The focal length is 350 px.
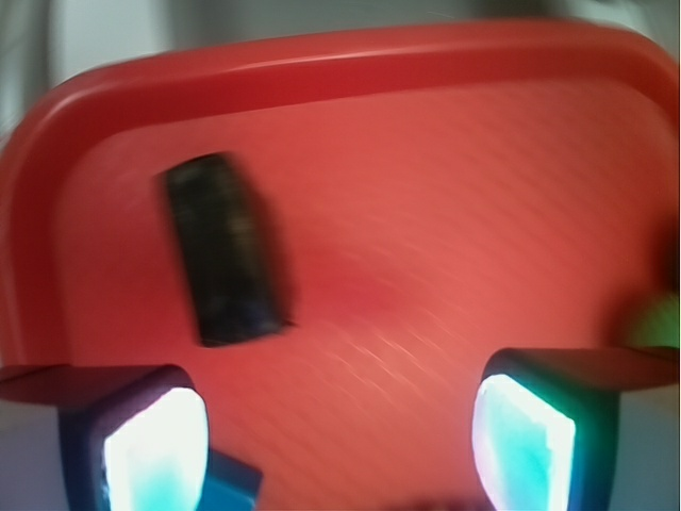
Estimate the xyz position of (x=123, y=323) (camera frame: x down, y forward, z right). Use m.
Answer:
(0.023, 0.129, -0.075)

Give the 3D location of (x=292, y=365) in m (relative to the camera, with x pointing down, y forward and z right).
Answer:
(0.039, 0.132, -0.012)

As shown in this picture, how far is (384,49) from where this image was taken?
4.74 inches

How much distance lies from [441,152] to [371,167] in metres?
0.028

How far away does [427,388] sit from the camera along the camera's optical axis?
5.31 inches

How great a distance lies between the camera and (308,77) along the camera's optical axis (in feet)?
0.407

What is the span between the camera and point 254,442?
13.0cm

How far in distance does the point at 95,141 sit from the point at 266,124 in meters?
0.065

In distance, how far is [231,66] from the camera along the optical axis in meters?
0.118

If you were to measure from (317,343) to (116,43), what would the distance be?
145 millimetres

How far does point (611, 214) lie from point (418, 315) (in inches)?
3.74

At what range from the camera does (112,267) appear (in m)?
0.129

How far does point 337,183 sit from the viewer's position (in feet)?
0.438

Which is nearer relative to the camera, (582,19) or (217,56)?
(217,56)

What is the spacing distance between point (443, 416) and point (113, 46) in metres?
0.199

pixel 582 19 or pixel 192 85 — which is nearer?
pixel 192 85

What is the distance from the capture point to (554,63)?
0.132m

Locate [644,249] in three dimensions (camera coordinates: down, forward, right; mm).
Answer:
(-5, 141, 140)

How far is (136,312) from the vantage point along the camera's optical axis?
12.9cm

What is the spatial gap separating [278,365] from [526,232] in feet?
0.364
